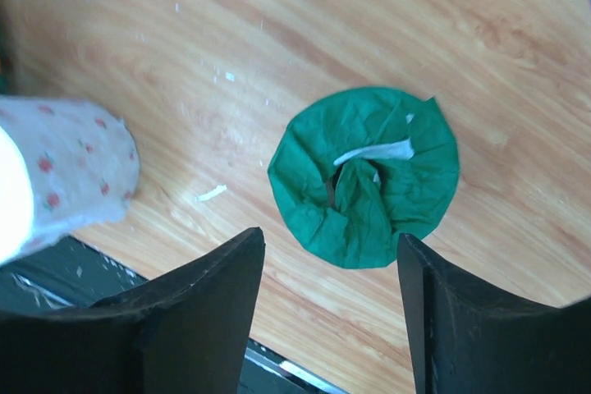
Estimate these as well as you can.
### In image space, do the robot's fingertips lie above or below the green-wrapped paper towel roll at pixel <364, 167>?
below

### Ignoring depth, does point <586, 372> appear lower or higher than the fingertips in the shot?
lower

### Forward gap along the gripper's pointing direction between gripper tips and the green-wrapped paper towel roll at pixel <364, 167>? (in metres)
0.058 metres

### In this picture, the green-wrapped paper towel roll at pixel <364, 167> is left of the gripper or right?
right

